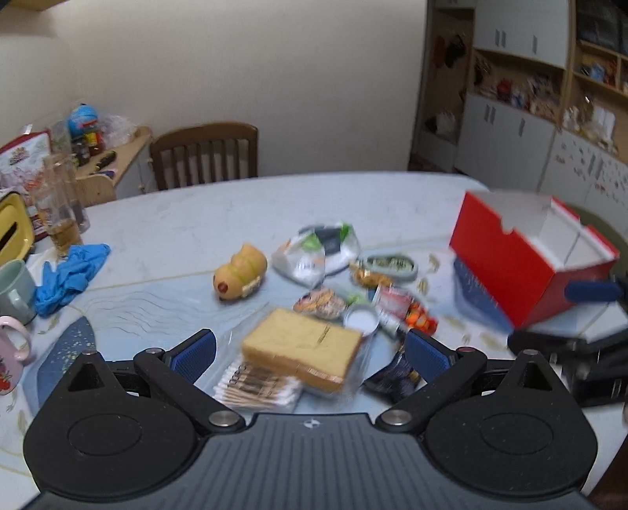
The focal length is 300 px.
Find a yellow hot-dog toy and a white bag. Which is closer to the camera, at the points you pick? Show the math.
Yellow hot-dog toy: at (240, 271), depth ≈ 34.2 cm
White bag: at (316, 251), depth ≈ 38.3 cm
Depths: 34.2 < 38.3
Answer: yellow hot-dog toy
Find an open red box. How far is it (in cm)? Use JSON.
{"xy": [526, 251], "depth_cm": 30.2}
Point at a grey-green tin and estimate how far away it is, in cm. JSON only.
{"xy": [390, 267], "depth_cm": 40.2}
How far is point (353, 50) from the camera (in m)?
1.058
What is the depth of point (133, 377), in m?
0.082
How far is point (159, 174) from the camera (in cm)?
105.1
